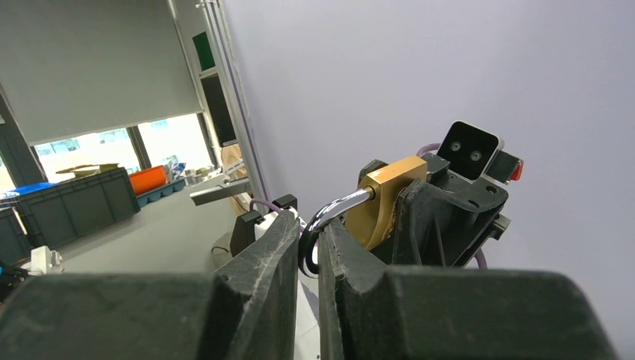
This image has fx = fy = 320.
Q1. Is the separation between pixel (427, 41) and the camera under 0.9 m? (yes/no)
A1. Yes.

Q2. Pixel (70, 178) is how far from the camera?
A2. 1.97 m.

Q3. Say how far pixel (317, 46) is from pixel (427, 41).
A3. 0.21 m.

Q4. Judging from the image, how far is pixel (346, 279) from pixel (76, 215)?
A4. 2.39 m.

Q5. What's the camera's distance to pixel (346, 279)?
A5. 0.07 m.

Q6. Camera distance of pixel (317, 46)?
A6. 0.64 m.

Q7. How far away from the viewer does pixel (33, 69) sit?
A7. 2.08 m.

